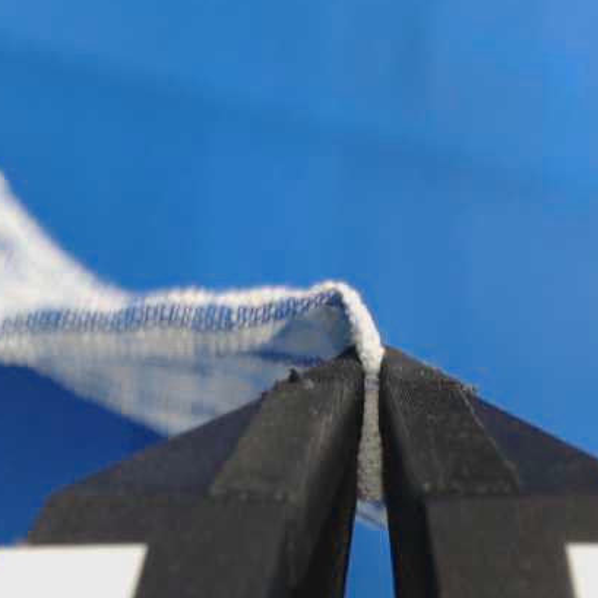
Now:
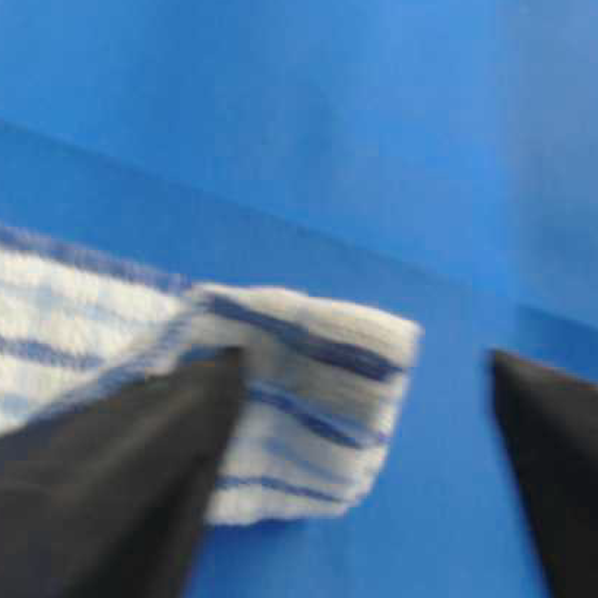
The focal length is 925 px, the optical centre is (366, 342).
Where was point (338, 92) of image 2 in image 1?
[411, 44]
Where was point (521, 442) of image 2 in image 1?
on the gripper
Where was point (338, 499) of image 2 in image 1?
moved
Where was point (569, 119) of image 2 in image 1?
out of view
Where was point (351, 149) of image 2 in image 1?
[423, 95]
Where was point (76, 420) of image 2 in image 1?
on the gripper
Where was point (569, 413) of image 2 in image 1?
on the gripper
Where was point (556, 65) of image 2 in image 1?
out of view
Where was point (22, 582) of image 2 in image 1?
on the gripper
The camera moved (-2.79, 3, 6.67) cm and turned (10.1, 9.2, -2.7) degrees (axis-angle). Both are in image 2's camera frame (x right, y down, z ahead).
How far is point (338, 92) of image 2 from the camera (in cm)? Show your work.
In image 1: (411, 44)
Lens distortion: small
Corrected for the turn = (411, 44) rotated by (-10.1, -9.2, 2.7) degrees = (273, 214)
Disparity in y = 214 - 92 = 122 px
Pixels from centre = 214 - 342 = -128 px
Depth = (focal length · move down - pixels from centre · move ahead) / disparity = (925 · 3 - (-128) · 6.67) / 122 = (2775 - (-853.76)) / 122 = 3628.76 / 122 = 29.7 cm
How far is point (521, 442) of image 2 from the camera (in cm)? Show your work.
In image 1: it moves with the camera, so can't triangulate
Depth by eye ≈ 14.8 cm
